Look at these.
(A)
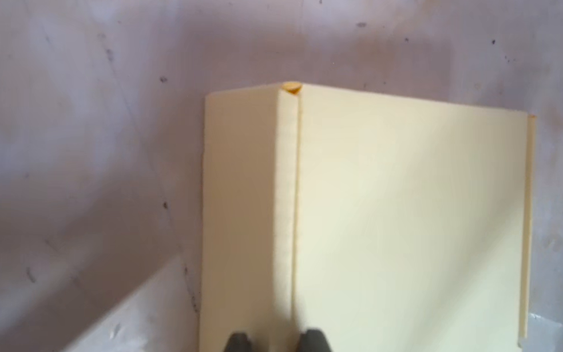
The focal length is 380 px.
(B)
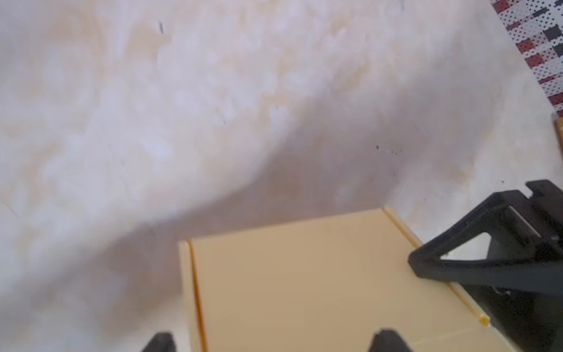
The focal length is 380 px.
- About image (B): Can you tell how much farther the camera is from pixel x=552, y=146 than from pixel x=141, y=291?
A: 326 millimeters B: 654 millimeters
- A: 326 millimeters
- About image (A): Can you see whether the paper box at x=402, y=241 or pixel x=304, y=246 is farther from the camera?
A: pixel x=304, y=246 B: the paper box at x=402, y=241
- B: the paper box at x=402, y=241
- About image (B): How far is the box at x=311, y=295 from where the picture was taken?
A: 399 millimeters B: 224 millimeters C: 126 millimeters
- B: 224 millimeters
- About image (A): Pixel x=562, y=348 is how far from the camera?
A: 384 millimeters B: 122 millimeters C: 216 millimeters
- A: 384 millimeters
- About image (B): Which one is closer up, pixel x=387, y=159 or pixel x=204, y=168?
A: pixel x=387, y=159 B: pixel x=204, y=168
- B: pixel x=204, y=168
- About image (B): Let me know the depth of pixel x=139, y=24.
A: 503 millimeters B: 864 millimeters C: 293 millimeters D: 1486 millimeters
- C: 293 millimeters
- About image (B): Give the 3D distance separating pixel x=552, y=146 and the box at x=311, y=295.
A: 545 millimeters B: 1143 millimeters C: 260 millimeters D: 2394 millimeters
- A: 545 millimeters
